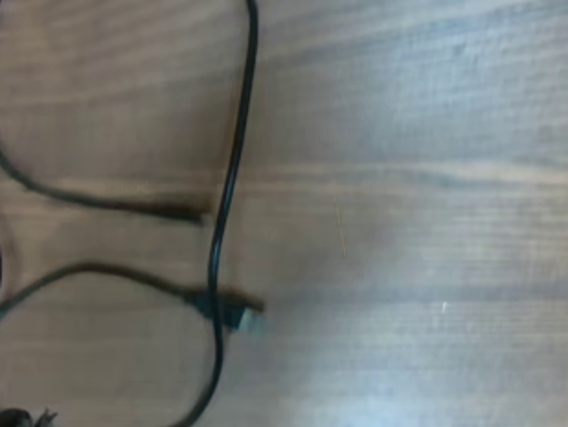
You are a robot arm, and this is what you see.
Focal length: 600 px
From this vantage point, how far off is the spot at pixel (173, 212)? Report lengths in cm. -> approximately 34.4 cm
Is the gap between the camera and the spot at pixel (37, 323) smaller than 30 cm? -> no
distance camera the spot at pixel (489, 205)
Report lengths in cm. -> approximately 32.6 cm
